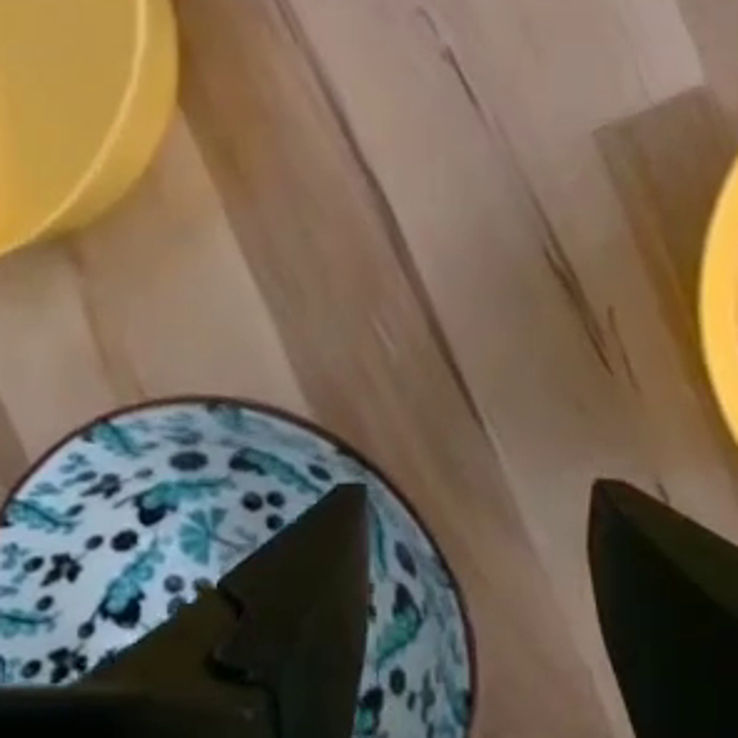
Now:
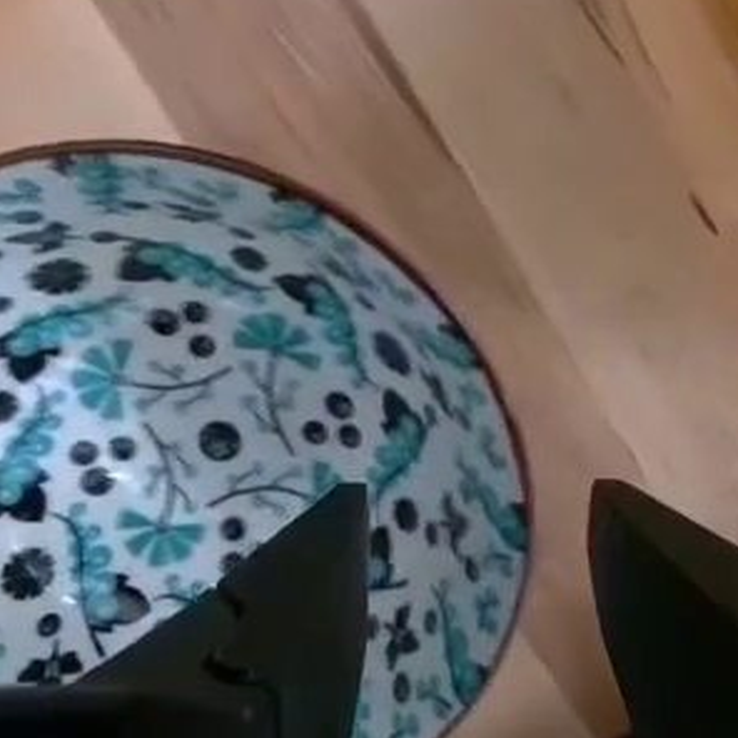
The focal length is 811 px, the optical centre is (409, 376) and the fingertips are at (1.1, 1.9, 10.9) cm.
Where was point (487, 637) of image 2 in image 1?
out of view
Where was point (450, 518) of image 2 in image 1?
[425, 691]
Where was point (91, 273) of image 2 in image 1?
[210, 461]
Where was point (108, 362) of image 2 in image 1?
[206, 522]
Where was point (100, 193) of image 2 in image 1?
[232, 425]
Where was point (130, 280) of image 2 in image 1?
[236, 469]
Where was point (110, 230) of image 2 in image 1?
[230, 439]
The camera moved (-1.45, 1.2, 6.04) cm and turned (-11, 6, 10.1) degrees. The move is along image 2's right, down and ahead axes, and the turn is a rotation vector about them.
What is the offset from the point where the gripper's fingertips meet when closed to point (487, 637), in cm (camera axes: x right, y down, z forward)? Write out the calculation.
Match in image 1: out of view, so can't triangulate
Depth ≈ 13.3 cm
Right of the camera = (x - centre x) × depth / focal length = (487 - 409) × 13.3 / 811 = 1.3 cm
Down from the camera = (y - centre y) × depth / focal length = (637 - 376) × 13.3 / 811 = 4.3 cm
Offset = (right, down, depth) - fingertips = (1.3, 4.3, 13.3) - (1.1, 1.9, 10.9) = (0.2, 2.4, 2.4) cm
Between the fingers? no
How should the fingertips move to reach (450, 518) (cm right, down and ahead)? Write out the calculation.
Match in image 1: (425, 691)
Lens distortion: small
With the camera's turn undone = (425, 691) rotated by (11, -6, -10.1) degrees = (380, 523)
Disparity in x = 380 - 450 = -70 px
Pixels from centre = 380 - 409 = -29 px
Depth = (focal length × move right - pixels from centre × move ahead) / disparity = (811 × (-1.45) - (-29) × 6.04) / (-70) = (-1175.95 - (-175.16)) / (-70) = -1000.79 / (-70) = 14.3 cm
Right of the camera = (x - centre x) × depth / focal length = (450 - 409) × 14.3 / 811 = 0.7 cm
Down from the camera = (y - centre y) × depth / focal length = (518 - 376) × 14.3 / 811 = 2.5 cm
Offset = (right, down, depth) - fingertips = (0.7, 2.5, 14.3) - (1.1, 1.9, 10.9) = (-0.4, 0.6, 3.4) cm
Between the fingers? no
